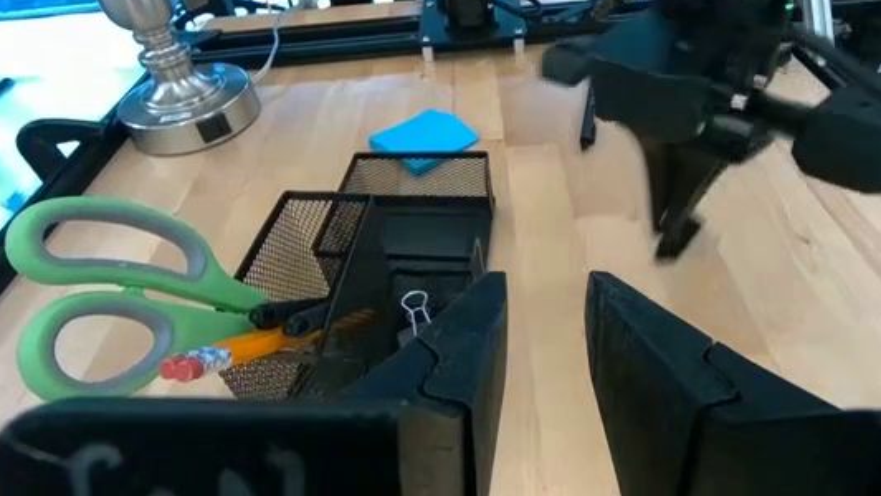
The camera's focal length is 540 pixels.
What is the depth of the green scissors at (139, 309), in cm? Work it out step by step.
Physical size ≈ 6.9 cm
Edges: (128, 202), (148, 383)
Apparent size = √((148 − 128)² + (383 − 202)²) = 182 px
Depth = focal length × physical size / apparent size = 540 × 6.9 / 182 = 20.5 cm
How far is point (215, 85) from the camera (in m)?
0.536
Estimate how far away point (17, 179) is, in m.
2.059
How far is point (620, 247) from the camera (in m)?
0.387
